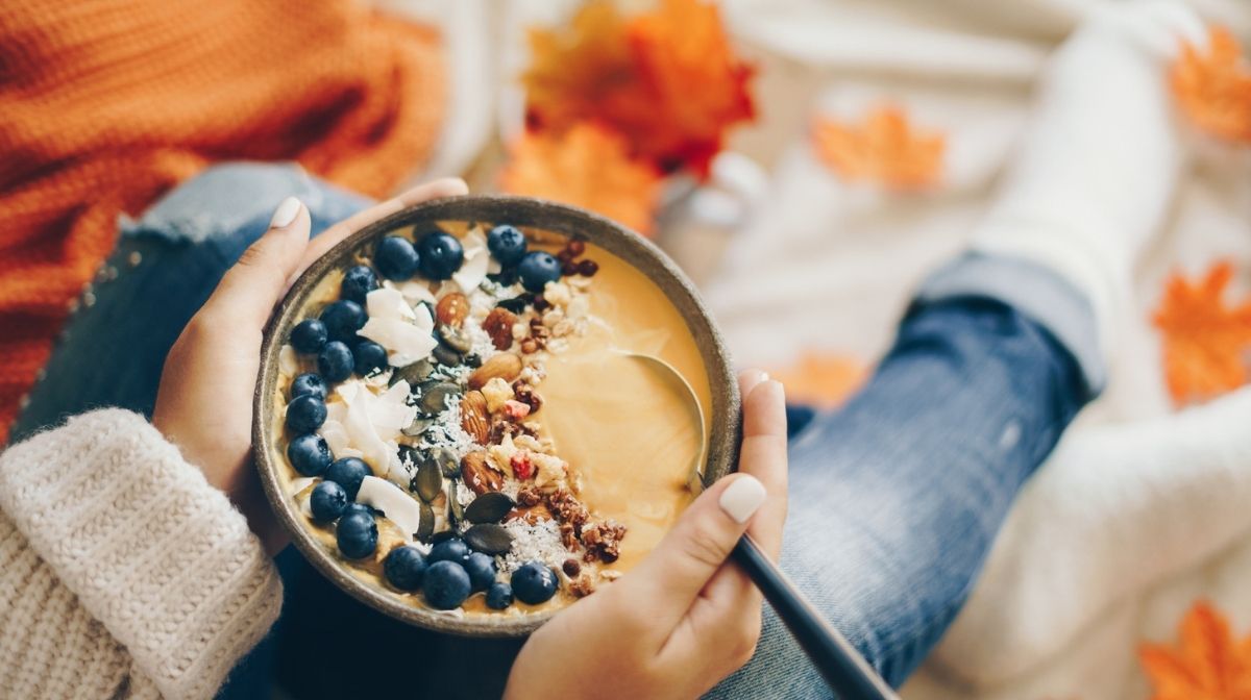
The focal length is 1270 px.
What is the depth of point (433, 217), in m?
0.41
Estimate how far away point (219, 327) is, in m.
0.39
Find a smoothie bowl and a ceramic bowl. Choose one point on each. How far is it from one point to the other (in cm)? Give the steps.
Smoothie bowl: pixel (490, 410), depth ≈ 38.5 cm
Ceramic bowl: pixel (486, 214), depth ≈ 41.1 cm
Offset across the image ≈ 6.2 cm
Depth offset = 41.1 - 38.5 = 2.6 cm
Distance = sqrt(offset across the image^2 + depth offset^2) = sqrt(6.2^2 + 2.6^2) = 6.7 cm
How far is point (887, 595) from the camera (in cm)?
46.2
